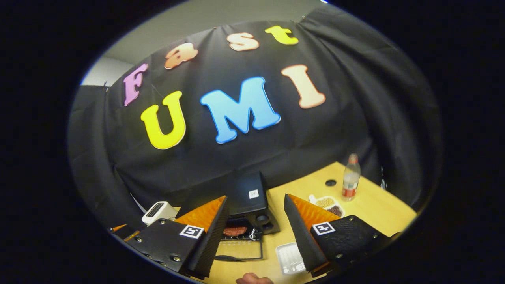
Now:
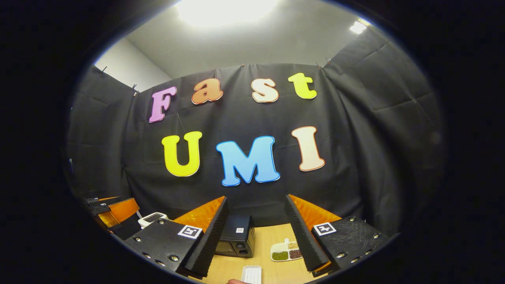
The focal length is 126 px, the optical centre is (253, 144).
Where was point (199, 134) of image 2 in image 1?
[179, 93]
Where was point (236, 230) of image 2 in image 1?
[249, 195]
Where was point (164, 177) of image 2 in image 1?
[153, 157]
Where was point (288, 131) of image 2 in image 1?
[277, 71]
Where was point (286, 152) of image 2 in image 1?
[280, 90]
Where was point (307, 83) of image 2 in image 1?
[286, 33]
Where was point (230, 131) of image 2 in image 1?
[214, 82]
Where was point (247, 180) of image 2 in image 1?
[245, 129]
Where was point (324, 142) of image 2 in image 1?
[319, 78]
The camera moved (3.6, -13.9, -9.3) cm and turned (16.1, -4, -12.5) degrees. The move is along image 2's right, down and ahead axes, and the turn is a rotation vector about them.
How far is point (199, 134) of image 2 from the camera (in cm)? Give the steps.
In image 1: (179, 93)
Lens distortion: too large to triangulate
Estimated depth ≈ 73.7 cm
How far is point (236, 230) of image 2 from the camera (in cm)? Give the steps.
In image 1: (249, 195)
Lens distortion: too large to triangulate
Estimated depth ≈ 39.9 cm
